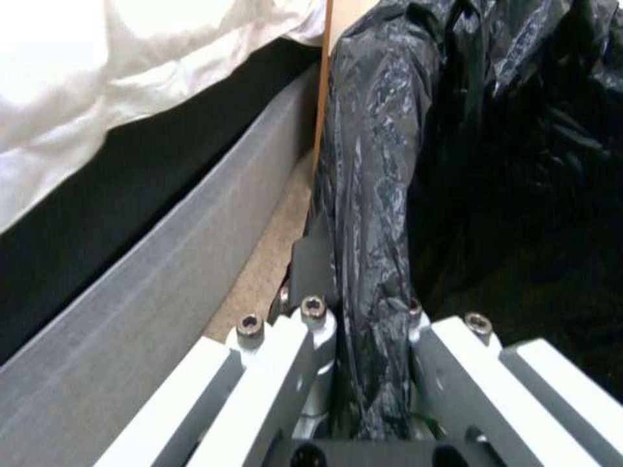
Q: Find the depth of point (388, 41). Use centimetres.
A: About 11.9 centimetres from the camera.
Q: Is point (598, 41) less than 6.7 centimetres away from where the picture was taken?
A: no
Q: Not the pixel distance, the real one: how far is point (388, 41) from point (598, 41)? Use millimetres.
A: Estimated: 108 millimetres.
